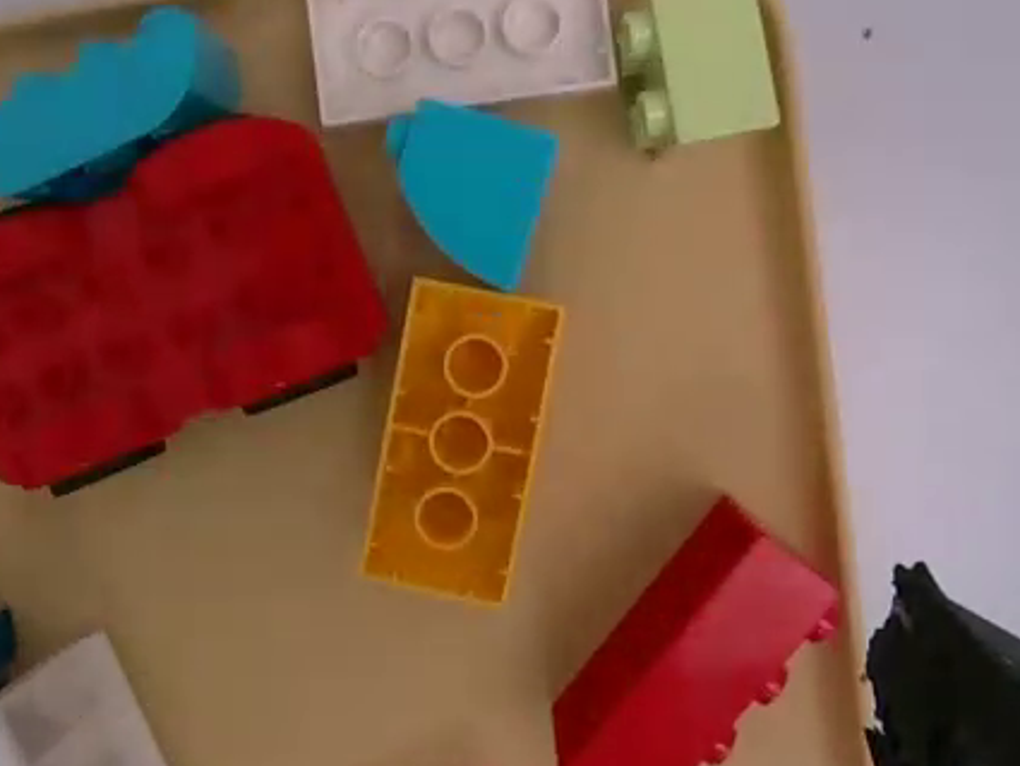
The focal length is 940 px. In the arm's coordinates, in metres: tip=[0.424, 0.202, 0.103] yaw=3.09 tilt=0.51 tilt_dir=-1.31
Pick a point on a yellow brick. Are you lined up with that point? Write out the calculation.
Yellow brick: at (462, 440)
Spot straight below the gripper: (496, 479)
Error right in the image ≈ -0.007 m
Error up in the image ≈ 0.009 m
Image right, in the arm's axes = (cos(yaw), sin(yaw)) = (cos(3.09), sin(3.09)) = (-0.999, 0.052)
Image up, in the arm's axes = (-sin(yaw), cos(yaw)) = (-0.052, -0.999)
Move = error right · image right + error up · image up = -0.007 · (-0.999, 0.052) + 0.009 · (-0.052, -0.999) = (0.007, -0.009) m
Goal = tip + move = (0.424, 0.202) + (0.007, -0.009) = (0.431, 0.193) m
Distance to move = √(0.007² + (-0.009)²) = 0.011 m
Lined up (within 0.02 m)? 0.011 < 0.02, so yes
